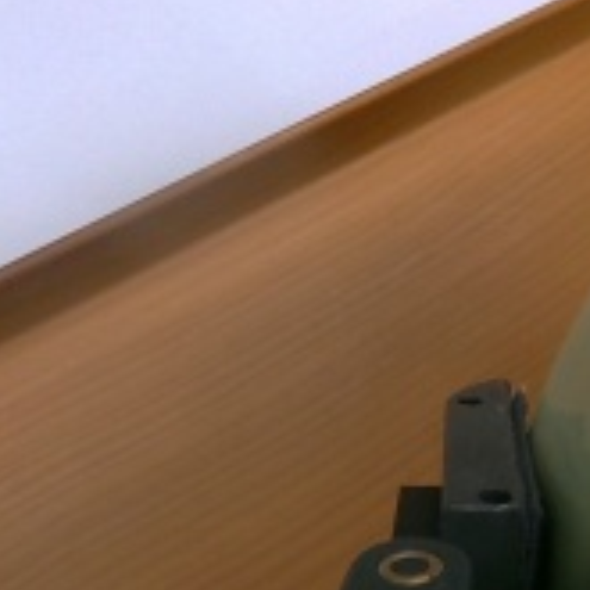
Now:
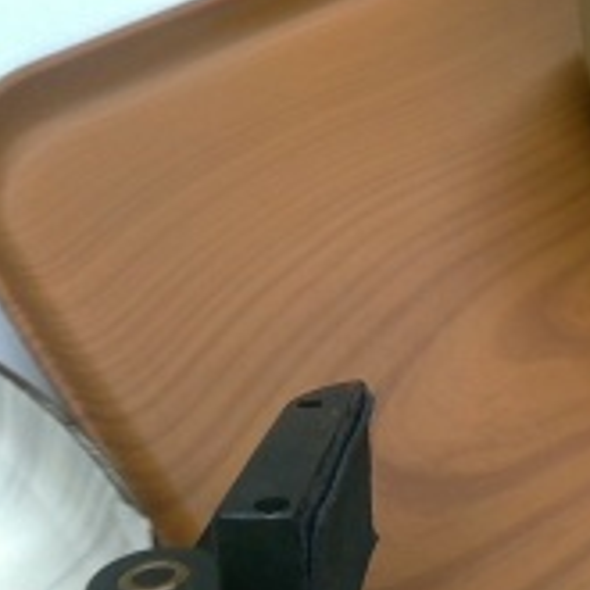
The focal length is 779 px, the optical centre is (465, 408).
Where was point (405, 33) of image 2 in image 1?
[192, 350]
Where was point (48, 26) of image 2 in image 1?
out of view
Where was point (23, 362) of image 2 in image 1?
out of view
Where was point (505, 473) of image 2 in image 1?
out of view
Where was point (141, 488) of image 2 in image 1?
out of view
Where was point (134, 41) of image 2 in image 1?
out of view
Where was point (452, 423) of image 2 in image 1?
out of view
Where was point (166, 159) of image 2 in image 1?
out of view
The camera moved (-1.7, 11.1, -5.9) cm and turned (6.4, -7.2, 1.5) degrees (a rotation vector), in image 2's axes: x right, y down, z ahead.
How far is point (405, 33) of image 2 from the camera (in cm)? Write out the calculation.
Same point in image 1: (192, 350)
Lens distortion: small
With the camera's turn undone = (192, 350) rotated by (-6.4, 7.2, -1.5) degrees = (298, 443)
Parallax in y = 443 − 33 = 410 px
Pixels from centre = 443 − 408 = 35 px
Depth = (focal length × move down − pixels from centre × move ahead) ÷ parallax = (779 × 11.1 − 35 × (-5.9)) ÷ 410 = (8646.9 − (-206.5)) ÷ 410 = 8853.4 ÷ 410 = 21.6 cm
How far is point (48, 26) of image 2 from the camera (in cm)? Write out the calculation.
Same point in image 1: out of view, so can't triangulate
Depth by eye ≈ 20.0 cm
